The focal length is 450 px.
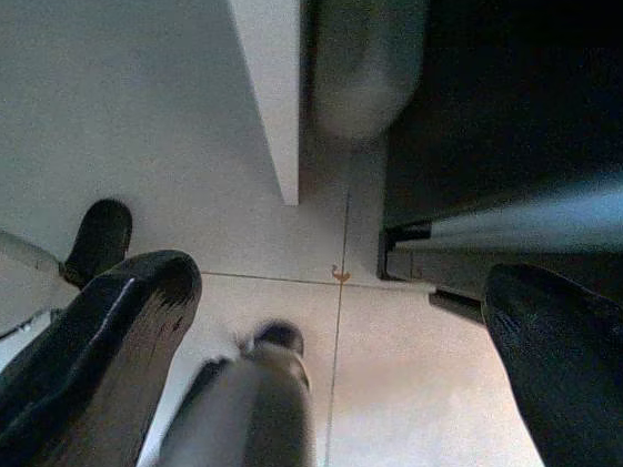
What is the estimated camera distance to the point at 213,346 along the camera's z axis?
2.025 feet

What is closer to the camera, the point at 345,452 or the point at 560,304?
the point at 560,304

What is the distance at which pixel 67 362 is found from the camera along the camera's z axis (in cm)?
5.9

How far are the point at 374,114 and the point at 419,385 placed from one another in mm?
377

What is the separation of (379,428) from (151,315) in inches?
24.31

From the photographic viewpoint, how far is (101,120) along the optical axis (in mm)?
625

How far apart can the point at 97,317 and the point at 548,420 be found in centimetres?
7.7

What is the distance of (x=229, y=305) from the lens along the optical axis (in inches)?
24.73

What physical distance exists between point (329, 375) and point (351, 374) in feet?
0.101

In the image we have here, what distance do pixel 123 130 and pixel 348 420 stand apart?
1.685 feet

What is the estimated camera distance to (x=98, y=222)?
592 mm

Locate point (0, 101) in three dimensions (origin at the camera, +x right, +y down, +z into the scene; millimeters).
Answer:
(-438, -186, 621)

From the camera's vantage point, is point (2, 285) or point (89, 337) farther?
point (2, 285)

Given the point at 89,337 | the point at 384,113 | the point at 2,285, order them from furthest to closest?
the point at 384,113 > the point at 2,285 > the point at 89,337

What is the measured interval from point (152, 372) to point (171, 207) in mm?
572

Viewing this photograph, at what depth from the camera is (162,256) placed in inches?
3.51

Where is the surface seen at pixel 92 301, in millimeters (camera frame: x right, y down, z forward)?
(-35, 11, 70)

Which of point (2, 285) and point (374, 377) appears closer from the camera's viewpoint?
point (2, 285)

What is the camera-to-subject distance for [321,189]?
0.634 meters

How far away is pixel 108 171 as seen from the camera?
0.624 m

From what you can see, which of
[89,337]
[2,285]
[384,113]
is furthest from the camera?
[384,113]

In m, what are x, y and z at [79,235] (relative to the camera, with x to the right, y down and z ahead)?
(-0.312, 0.003, 0.595)

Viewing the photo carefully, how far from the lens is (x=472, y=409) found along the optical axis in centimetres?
63.4
